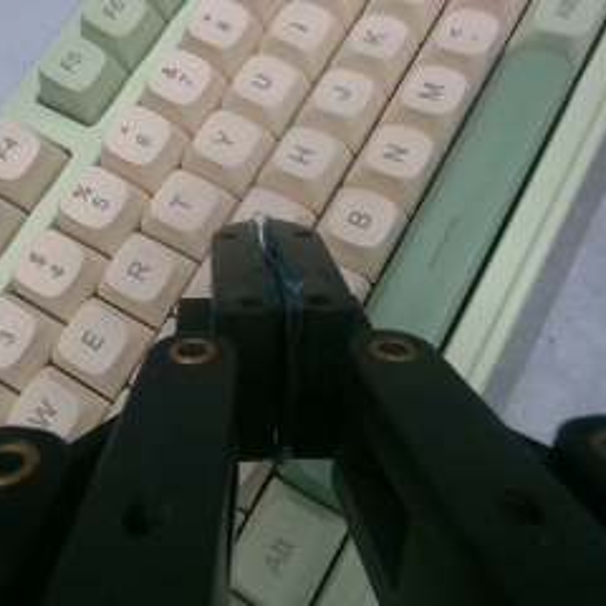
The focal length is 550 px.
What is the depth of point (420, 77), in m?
0.131
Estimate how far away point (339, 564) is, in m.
0.106
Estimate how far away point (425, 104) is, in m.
0.128
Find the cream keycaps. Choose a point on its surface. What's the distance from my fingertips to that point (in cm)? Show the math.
Where the fingertips would meet: at (257, 279), depth ≈ 10.8 cm
Cream keycaps: at (185, 210), depth ≈ 12.7 cm
Ahead = object depth - fingertip depth = 12.7 - 10.8 = 1.9 cm
Right of the fingertips ≈ -1.6 cm
Down from the fingertips ≈ -1.7 cm
Total distance = sqrt(ahead^2 + right^2 + down^2) = sqrt(1.9^2 + (-1.6)^2 + (-1.7)^2) = 3.0 cm
